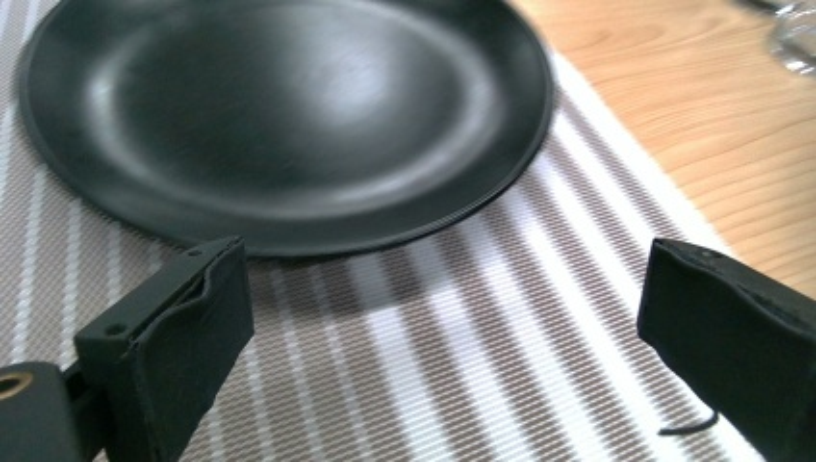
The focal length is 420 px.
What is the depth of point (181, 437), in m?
0.064
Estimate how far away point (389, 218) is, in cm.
14.3
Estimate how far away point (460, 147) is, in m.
0.175
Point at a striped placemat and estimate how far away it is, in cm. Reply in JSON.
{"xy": [445, 349], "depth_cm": 13.7}
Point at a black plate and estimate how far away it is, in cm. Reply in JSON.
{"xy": [312, 126], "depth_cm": 18.2}
